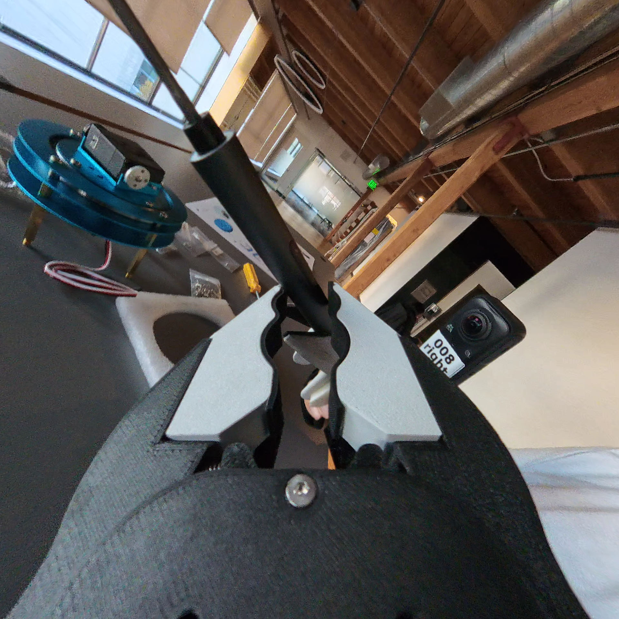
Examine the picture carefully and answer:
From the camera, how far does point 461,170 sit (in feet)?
8.239

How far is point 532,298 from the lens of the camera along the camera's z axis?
2675mm

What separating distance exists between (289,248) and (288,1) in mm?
7252

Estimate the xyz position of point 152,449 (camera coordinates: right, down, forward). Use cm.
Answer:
(-3.7, 3.3, 6.1)

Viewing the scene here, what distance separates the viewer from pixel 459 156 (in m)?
3.491

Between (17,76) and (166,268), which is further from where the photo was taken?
(17,76)

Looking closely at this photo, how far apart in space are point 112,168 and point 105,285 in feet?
0.303

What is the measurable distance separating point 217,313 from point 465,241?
5.713 m

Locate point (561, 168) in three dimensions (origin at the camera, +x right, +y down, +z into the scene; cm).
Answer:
(297.1, -166.1, 306.6)

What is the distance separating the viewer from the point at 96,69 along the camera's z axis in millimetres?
3564

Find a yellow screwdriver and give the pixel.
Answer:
(251, 276)

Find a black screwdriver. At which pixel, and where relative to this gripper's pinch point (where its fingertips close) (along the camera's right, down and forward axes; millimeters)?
(254, 214), offset (-19, -19, -61)

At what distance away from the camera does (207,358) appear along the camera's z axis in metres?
0.086

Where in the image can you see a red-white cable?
(87, 274)

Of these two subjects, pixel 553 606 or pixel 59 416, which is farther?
pixel 59 416

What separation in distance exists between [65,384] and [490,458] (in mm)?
216

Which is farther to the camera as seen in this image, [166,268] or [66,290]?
[166,268]

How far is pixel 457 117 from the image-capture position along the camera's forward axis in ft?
8.768

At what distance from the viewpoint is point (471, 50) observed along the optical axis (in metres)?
2.825

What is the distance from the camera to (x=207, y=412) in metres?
0.069
